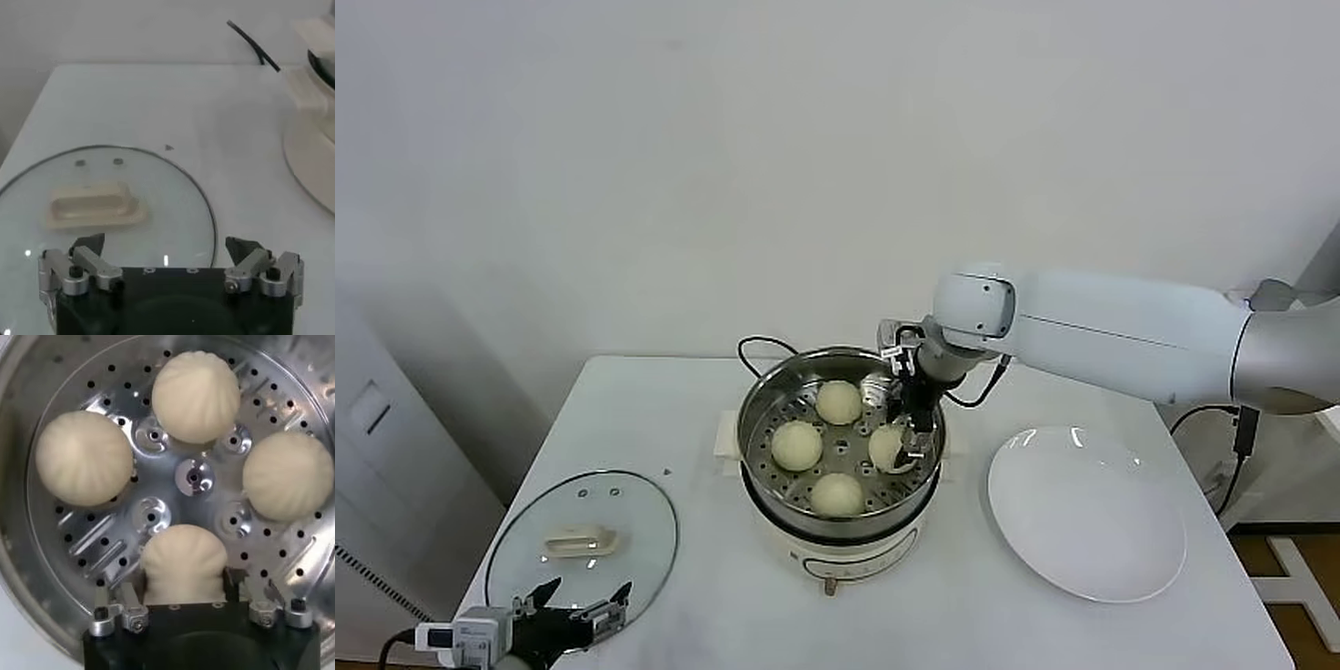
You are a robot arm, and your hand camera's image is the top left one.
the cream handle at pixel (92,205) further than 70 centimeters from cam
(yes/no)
No.
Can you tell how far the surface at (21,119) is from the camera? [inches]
28.4 inches.
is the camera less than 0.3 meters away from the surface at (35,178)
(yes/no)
No.
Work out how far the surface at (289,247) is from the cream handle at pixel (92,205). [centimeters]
23.0 centimeters.
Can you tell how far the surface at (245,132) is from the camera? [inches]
19.6 inches.
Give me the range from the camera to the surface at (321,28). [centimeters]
30.0 centimeters.
